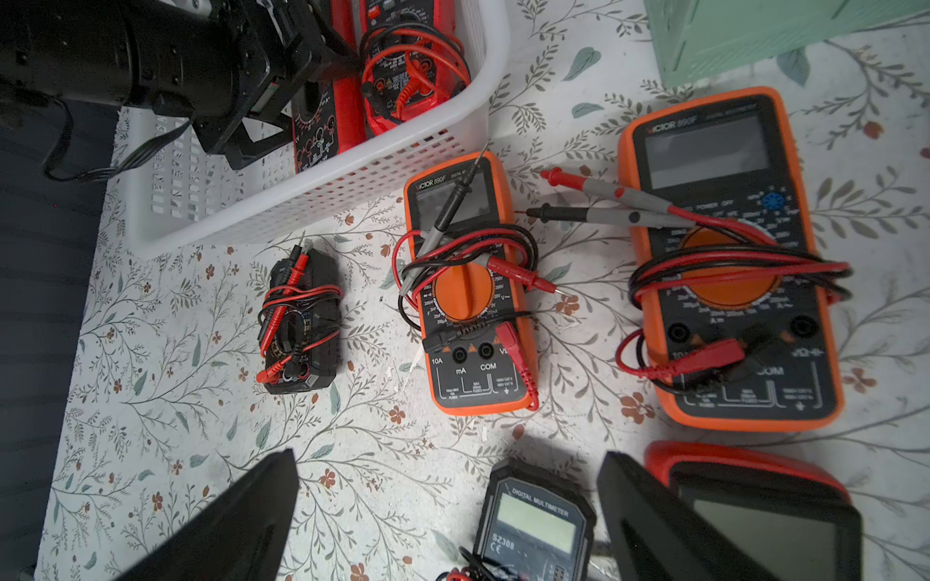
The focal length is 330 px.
In the comparison of the orange-cased multimeter at (x=712, y=154) and the small black multimeter at (x=534, y=537), the gripper's nearest is the small black multimeter.
Depth-wise, along the approach, the basket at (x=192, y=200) lies in front of the fingers by 28 centimetres.
Measured against the claw, the basket lies left.
